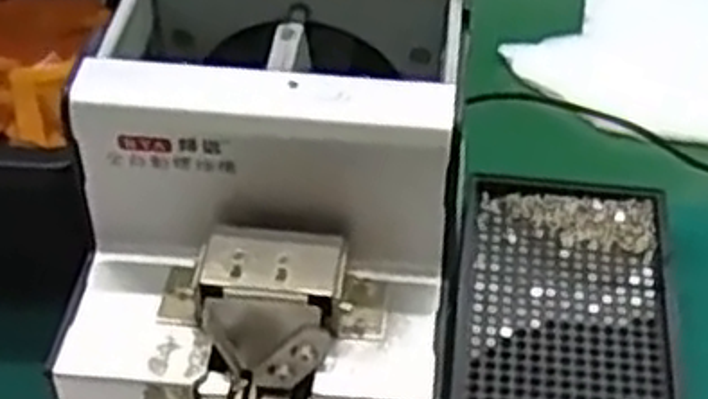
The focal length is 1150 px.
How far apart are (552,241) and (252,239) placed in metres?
0.172

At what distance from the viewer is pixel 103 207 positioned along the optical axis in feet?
1.291

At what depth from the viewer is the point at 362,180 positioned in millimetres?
378

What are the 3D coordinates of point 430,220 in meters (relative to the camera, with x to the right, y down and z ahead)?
(0.025, 0.007, 0.378)

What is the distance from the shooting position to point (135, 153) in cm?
37.4

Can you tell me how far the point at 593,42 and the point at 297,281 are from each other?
340mm

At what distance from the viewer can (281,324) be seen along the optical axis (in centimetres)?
36.3

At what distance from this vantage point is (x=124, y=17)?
0.406m

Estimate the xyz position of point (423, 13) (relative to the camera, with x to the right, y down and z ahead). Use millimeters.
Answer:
(26, -70, 433)

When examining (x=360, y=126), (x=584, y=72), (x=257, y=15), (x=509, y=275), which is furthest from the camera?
(x=584, y=72)

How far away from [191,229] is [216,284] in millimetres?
38

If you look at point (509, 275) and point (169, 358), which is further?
point (509, 275)

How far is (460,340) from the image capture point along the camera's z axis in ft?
1.492

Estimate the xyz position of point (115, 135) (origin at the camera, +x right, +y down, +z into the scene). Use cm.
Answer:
(-7.5, -2.0, 36.9)

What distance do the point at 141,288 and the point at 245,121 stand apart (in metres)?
0.080

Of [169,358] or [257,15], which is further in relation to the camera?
[257,15]

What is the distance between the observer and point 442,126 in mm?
357

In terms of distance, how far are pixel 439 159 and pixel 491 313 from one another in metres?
0.129

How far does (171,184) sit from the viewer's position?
15.11 inches

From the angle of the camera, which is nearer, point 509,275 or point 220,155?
point 220,155

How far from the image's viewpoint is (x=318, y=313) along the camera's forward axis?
36.5 centimetres

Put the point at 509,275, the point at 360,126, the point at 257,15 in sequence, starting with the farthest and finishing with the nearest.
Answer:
1. the point at 509,275
2. the point at 257,15
3. the point at 360,126

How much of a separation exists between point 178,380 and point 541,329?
16.8cm
